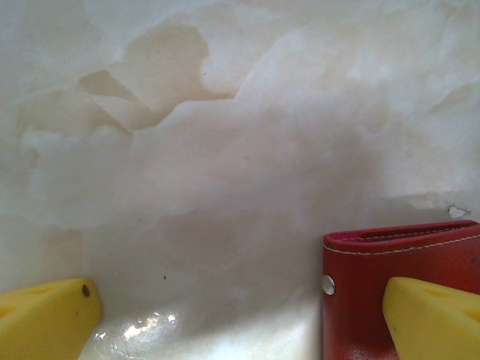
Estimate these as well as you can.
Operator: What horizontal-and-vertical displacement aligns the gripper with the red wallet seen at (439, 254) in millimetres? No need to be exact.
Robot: Move 68 mm right and 7 mm up to align with the red wallet seen at (439, 254).
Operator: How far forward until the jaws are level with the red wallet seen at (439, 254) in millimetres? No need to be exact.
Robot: Still 9 mm.
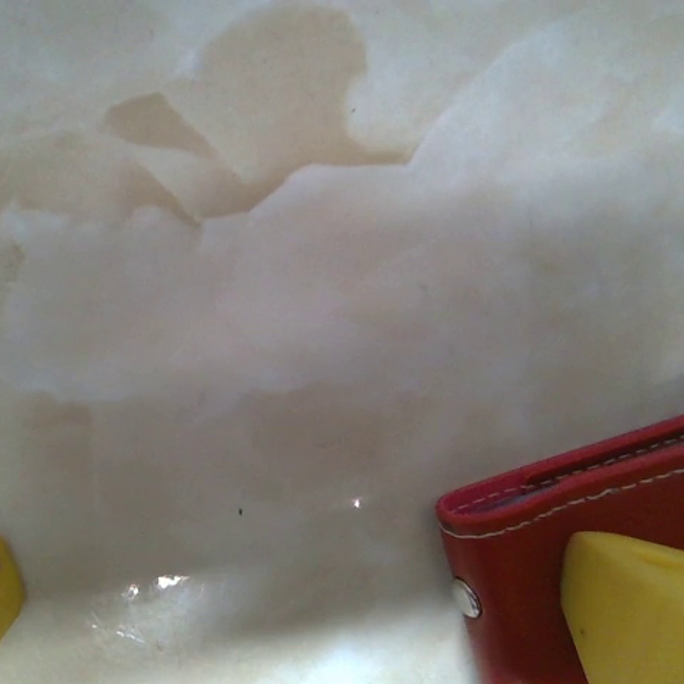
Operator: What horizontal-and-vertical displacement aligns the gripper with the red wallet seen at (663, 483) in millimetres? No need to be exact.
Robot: Move 62 mm right and 13 mm up to align with the red wallet seen at (663, 483).
